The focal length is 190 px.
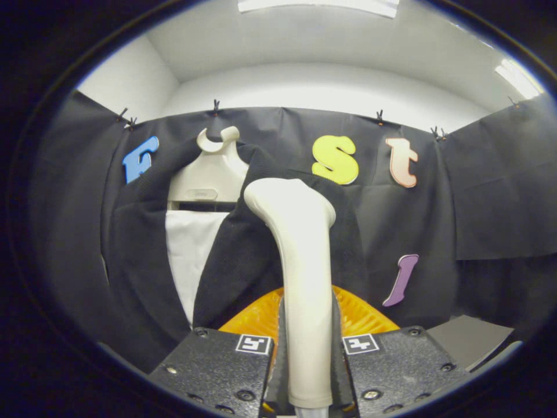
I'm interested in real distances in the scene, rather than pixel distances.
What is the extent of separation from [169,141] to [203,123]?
0.652 ft

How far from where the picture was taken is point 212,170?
0.25m

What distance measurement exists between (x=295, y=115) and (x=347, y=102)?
337 mm

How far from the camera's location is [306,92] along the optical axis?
2.776 feet

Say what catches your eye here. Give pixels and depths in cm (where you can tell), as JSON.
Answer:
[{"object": "small square marker tag", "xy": [253, 343], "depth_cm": 5.8}, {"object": "black cloth wall", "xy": [503, 191]}, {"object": "dark jacket", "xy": [132, 255]}, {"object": "garment steamer", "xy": [299, 278], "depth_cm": 11.0}, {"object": "white panel", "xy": [190, 249]}, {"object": "pale hanger", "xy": [212, 168]}]

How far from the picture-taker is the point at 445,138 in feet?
2.02

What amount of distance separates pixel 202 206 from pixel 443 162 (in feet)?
3.55

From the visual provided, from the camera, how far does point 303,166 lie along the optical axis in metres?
0.74

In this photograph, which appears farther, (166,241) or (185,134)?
(185,134)

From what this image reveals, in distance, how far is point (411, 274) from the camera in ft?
2.07

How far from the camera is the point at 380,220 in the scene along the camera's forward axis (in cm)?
66.2

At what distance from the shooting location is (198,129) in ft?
2.53

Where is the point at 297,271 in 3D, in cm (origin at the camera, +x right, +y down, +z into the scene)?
(1.1, 4.6, 11.3)

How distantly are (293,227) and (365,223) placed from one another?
0.63m

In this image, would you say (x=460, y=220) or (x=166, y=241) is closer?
(x=166, y=241)

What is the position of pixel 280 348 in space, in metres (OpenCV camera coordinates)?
(-0.003, 0.072, 0.061)

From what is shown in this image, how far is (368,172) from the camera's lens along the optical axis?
71.8 centimetres

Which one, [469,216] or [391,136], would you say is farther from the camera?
[391,136]
